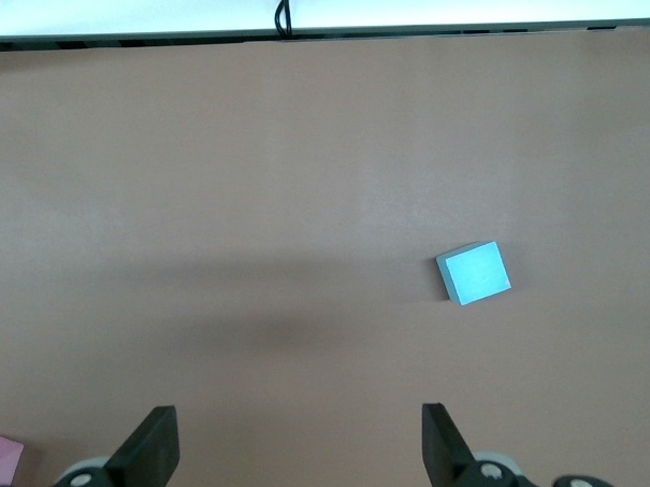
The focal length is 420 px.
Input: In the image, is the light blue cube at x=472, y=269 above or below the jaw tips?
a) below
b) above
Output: b) above
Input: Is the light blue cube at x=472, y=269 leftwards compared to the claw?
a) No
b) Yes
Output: a) No
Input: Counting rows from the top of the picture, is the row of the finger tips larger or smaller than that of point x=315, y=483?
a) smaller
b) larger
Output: a) smaller
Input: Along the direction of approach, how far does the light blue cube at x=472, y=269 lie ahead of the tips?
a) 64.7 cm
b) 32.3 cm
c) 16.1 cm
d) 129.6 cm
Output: b) 32.3 cm
